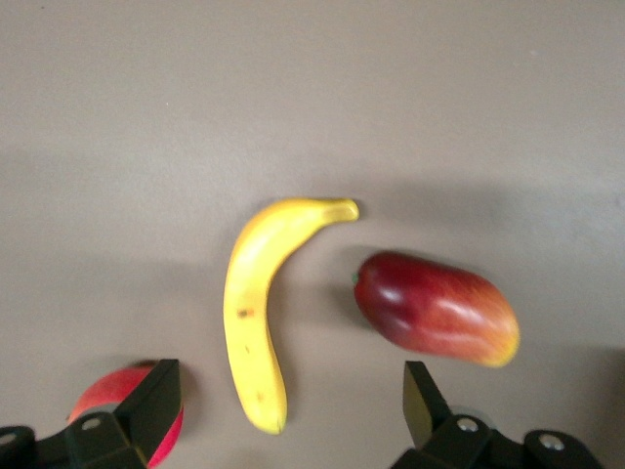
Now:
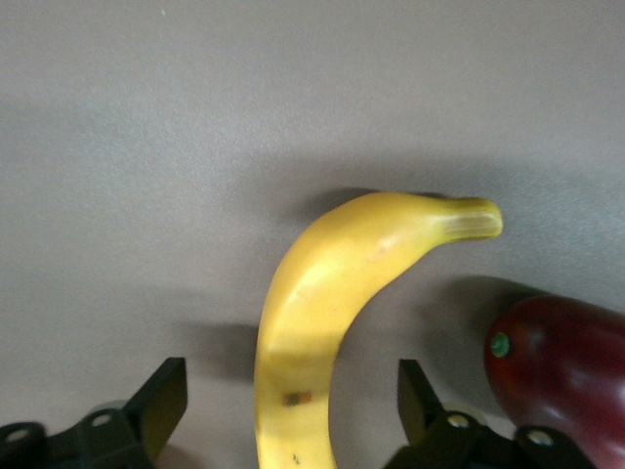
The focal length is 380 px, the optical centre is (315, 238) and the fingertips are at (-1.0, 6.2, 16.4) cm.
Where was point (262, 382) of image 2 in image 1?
[226, 305]
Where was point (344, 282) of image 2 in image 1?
[268, 249]
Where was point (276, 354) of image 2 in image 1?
[233, 288]
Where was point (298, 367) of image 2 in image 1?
[245, 295]
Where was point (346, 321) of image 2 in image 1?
[272, 270]
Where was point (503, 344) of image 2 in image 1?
[357, 278]
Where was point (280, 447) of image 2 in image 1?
[238, 342]
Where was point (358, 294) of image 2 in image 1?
[278, 255]
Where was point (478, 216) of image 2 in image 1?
[342, 208]
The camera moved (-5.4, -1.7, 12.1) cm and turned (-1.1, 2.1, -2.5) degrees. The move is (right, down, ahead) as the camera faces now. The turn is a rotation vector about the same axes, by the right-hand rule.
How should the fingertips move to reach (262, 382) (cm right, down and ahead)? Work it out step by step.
Match in image 1: (226, 305)
Lens distortion: small
With the camera's turn undone = (226, 305) rotated by (1.1, -2.1, 2.5) degrees = (209, 294)
Parallax in y = 294 − 382 = -88 px
Pixels from centre = 294 − 238 = 56 px
Depth = (focal length × move down − pixels from centre × move ahead) ÷ parallax = (380 × (-1.7) − 56 × 12.1) ÷ (-88) = (-646 − 677.6) ÷ (-88) = -1323.6 ÷ (-88) = 15.0 cm
Right of the camera = (x − centre x) × depth ÷ focal length = (262 − 315) × 15.0 ÷ 380 = -2.1 cm
Down from the camera = (y − centre y) × depth ÷ focal length = (382 − 238) × 15.0 ÷ 380 = 5.7 cm
Offset = (right, down, depth) − fingertips = (-2.1, 5.7, 15.0) − (-1.0, 6.2, 16.4) = (-1.1, -0.5, -1.4) cm
Between the fingers? yes
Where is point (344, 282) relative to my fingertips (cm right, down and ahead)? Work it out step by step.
Match in image 1: (268, 249)
Lens distortion: small
With the camera's turn undone = (268, 249) rotated by (1.1, -2.1, 2.5) degrees = (254, 239)
Parallax in x = 254 − 344 = -90 px
Pixels from centre = 254 − 315 = -61 px
Depth = (focal length × move right − pixels from centre × move ahead) ÷ parallax = (380 × (-5.4) − (-61) × 12.1) ÷ (-90) = (-2052 − (-738.1)) ÷ (-90) = -1313.9 ÷ (-90) = 14.6 cm
Right of the camera = (x − centre x) × depth ÷ focal length = (344 − 315) × 14.6 ÷ 380 = 1.1 cm
Down from the camera = (y − centre y) × depth ÷ focal length = (282 − 238) × 14.6 ÷ 380 = 1.7 cm
Offset = (right, down, depth) − fingertips = (1.1, 1.7, 14.6) − (-1.0, 6.2, 16.4) = (2.1, -4.5, -1.8) cm
Between the fingers? no
